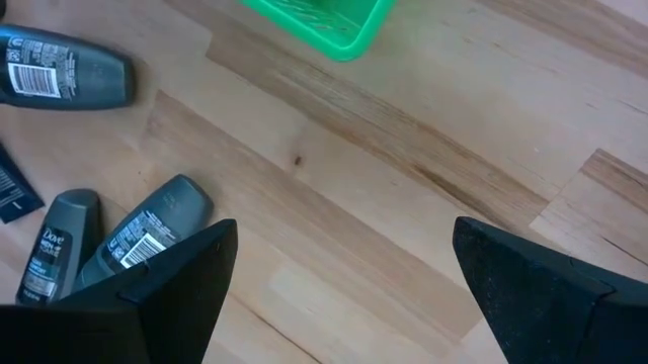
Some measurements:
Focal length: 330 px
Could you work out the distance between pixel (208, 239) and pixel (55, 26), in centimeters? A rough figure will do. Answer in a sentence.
The distance separating pixel (208, 239) and pixel (55, 26) is roughly 21 cm.
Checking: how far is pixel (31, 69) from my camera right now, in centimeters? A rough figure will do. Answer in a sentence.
Pixel (31, 69) lies at roughly 17 cm from the camera.
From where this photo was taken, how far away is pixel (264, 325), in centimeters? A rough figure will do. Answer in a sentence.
Pixel (264, 325) sits 21 cm from the camera.
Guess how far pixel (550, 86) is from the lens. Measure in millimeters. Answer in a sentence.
The distance between the lens and pixel (550, 86) is 138 mm.
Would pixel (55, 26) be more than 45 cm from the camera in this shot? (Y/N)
N
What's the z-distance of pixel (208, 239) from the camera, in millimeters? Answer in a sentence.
Pixel (208, 239) is at a depth of 88 mm.
